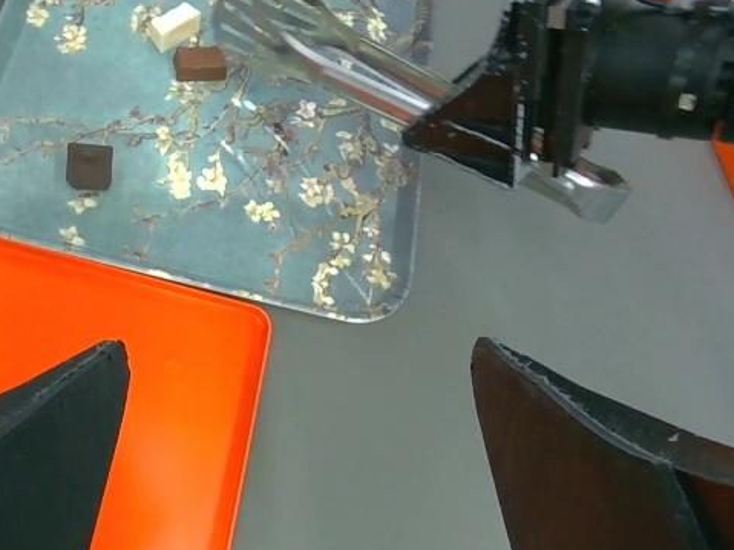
Toward the dark square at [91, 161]: must the blue blossom-patterned tray at [261, 190] shift left or right in the frame? -> left
With fingers that open to 1.4 centimetres, is the dark square too wide for the gripper to close around it? Answer yes or no. -> Yes.
